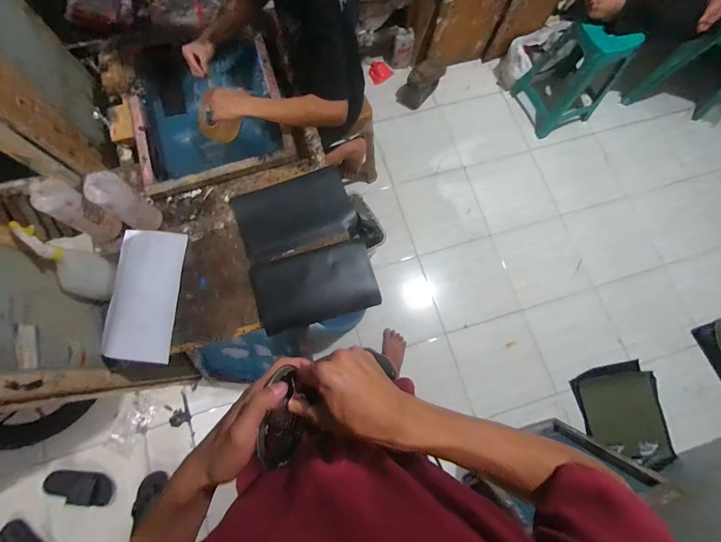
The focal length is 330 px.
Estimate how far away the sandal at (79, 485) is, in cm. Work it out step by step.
Endpoints: (42, 485), (115, 491)
Physical span: about 29.3 cm
Span in the image = sqrt((115 - 42)^2 + (491 - 485)^2) = 73 px
Depth = focal length * physical span / span in the image = 330 * 29.3 / 73 = 132.5 cm
